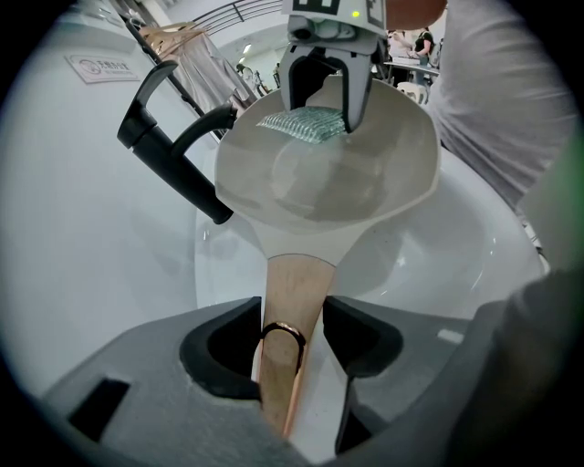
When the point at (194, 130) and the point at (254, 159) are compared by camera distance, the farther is the point at (254, 159).
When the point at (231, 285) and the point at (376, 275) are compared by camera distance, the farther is the point at (376, 275).
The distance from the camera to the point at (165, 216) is 17.3 cm.
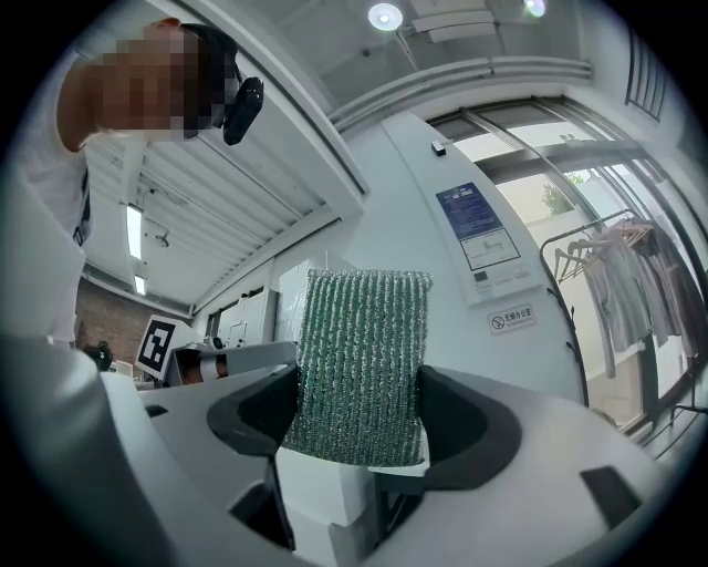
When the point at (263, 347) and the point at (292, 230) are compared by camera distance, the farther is the point at (292, 230).
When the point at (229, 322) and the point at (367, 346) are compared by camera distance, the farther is the point at (229, 322).
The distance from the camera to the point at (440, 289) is 90.4 cm.
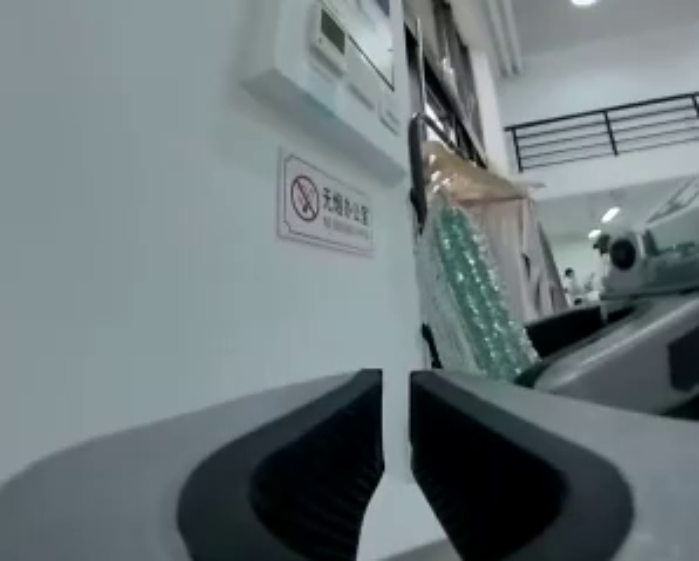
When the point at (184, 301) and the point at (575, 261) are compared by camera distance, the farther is the point at (575, 261).
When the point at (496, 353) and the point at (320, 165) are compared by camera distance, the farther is the point at (320, 165).
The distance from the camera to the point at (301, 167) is 46.9 cm.
